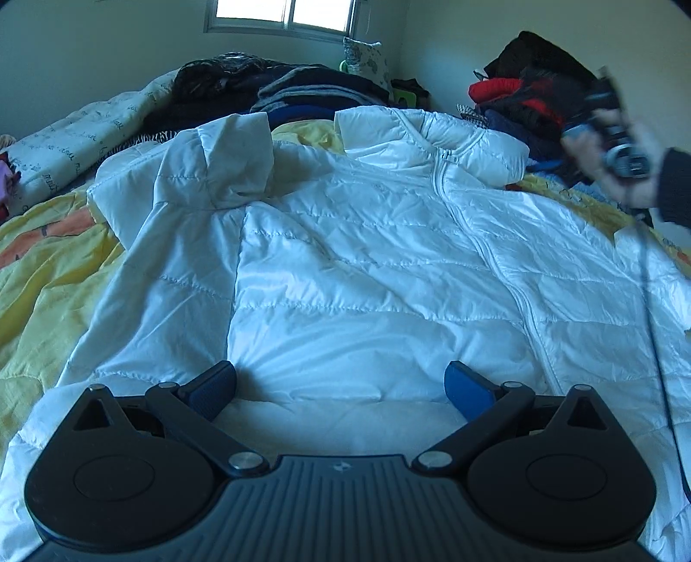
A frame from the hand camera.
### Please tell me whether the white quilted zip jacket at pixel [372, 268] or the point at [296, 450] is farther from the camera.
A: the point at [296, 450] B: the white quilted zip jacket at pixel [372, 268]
B

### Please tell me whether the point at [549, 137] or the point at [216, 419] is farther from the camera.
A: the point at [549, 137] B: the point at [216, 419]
A

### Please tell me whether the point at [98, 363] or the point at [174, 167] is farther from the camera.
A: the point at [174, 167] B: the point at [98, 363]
A

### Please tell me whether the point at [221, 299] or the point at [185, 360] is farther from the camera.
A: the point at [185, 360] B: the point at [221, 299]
B

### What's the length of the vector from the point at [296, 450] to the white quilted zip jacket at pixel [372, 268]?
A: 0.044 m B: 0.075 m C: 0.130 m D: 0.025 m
C

